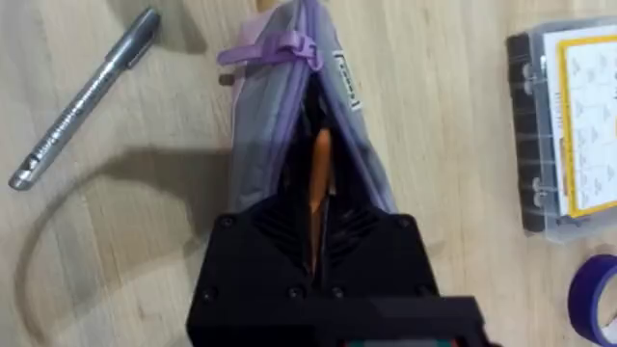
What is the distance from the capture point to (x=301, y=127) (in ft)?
0.670

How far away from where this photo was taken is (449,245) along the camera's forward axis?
0.330m

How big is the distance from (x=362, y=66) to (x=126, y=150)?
0.191 metres

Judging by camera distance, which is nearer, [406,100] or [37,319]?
[37,319]

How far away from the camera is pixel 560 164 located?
1.037 ft

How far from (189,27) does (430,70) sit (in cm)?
20.2

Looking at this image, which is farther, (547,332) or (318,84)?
(547,332)

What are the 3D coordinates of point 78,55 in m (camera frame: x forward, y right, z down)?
(0.232, -0.155, -0.075)

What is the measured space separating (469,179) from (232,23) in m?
0.249

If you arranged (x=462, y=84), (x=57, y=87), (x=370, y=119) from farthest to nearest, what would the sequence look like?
(x=462, y=84)
(x=370, y=119)
(x=57, y=87)

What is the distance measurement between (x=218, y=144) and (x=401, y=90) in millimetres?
161

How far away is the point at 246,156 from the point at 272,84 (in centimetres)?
4.4

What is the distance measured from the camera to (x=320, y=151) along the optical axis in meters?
0.196

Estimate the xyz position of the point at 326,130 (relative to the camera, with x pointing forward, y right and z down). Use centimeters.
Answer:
(20.1, 0.8, -2.2)

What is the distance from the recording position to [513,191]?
1.145 ft

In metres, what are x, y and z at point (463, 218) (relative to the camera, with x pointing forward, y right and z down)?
(0.332, 0.142, 0.047)

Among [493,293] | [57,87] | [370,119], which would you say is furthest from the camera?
[493,293]

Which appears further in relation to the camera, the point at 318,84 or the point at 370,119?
the point at 370,119

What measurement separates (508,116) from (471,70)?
0.199 ft

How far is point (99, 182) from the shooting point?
0.241m

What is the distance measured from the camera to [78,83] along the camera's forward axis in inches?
9.18

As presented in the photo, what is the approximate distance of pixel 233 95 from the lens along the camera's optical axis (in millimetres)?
258

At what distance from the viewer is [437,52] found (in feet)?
1.027
